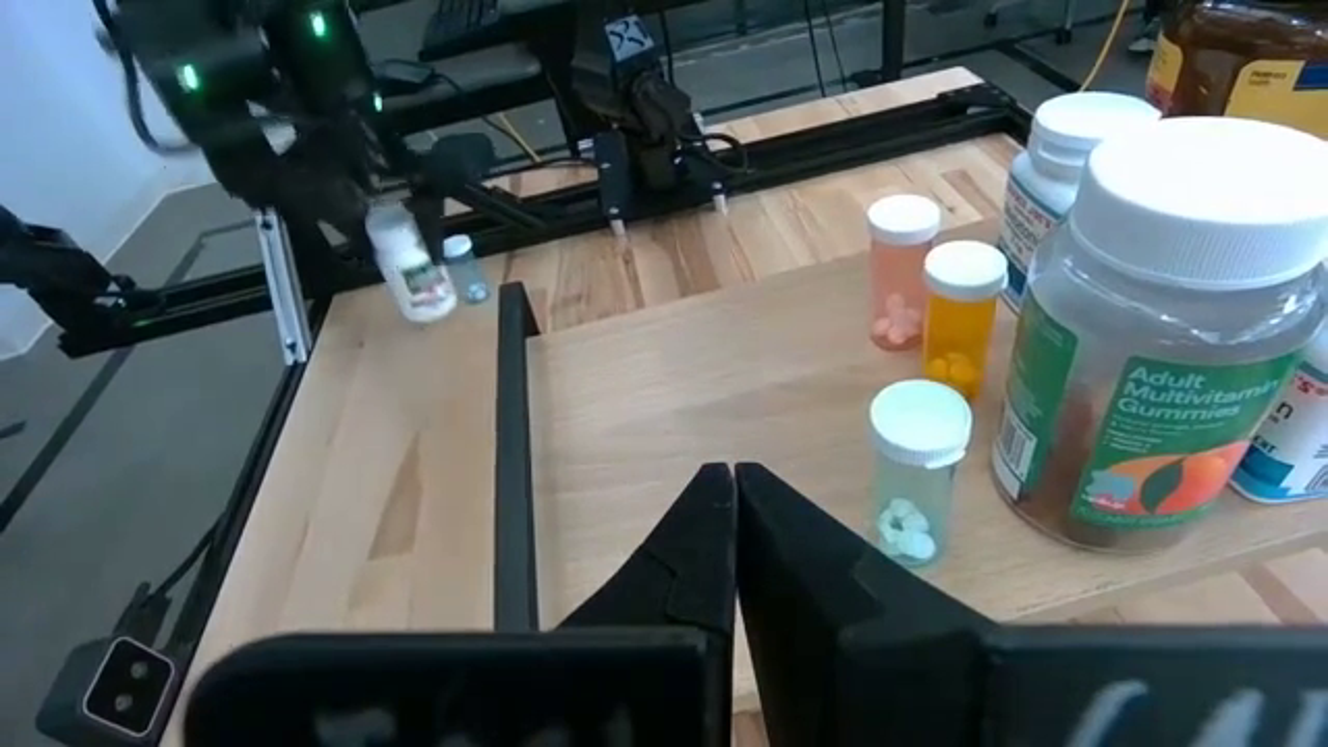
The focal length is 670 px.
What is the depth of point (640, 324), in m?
0.33
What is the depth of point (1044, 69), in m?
2.71
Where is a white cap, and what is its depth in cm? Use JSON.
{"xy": [1200, 206], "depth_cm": 14.0}
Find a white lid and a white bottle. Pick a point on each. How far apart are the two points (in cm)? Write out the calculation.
White lid: at (920, 411), depth ≈ 18.3 cm
White bottle: at (418, 281), depth ≈ 54.0 cm
Gap in the image plane ≈ 28.8 cm
Depth gap = 54.0 - 18.3 = 35.7 cm
Straight-line distance = sqrt(gap in the image plane^2 + depth gap^2) = sqrt(28.8^2 + 35.7^2) = 45.9 cm
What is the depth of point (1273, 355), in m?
0.15
